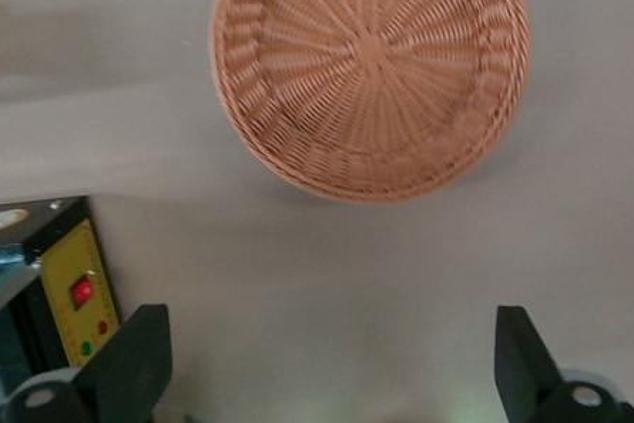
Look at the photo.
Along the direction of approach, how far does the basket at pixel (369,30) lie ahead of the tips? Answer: 39.8 cm.
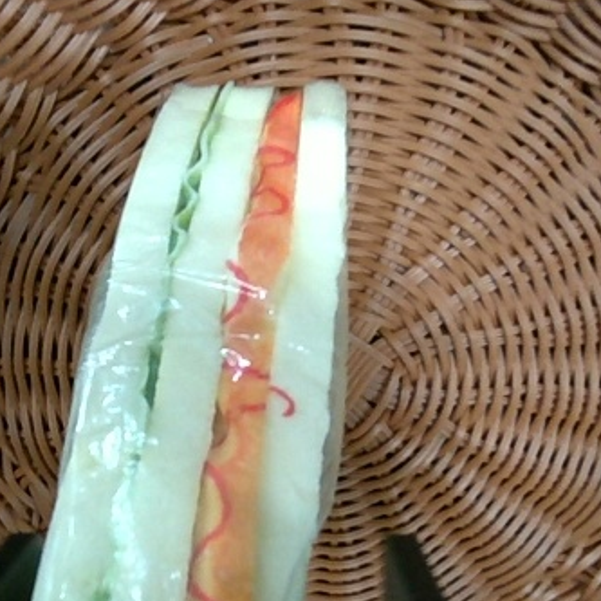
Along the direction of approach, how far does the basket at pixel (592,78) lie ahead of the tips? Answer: 4.9 cm.
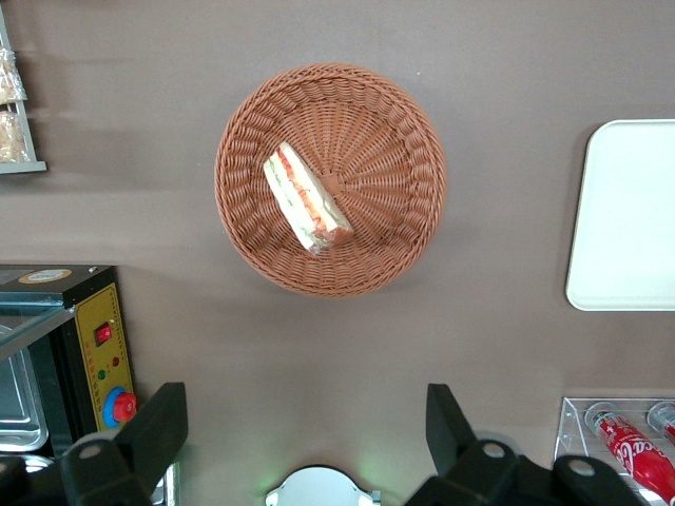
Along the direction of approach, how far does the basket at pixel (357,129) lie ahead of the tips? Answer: 40.0 cm.
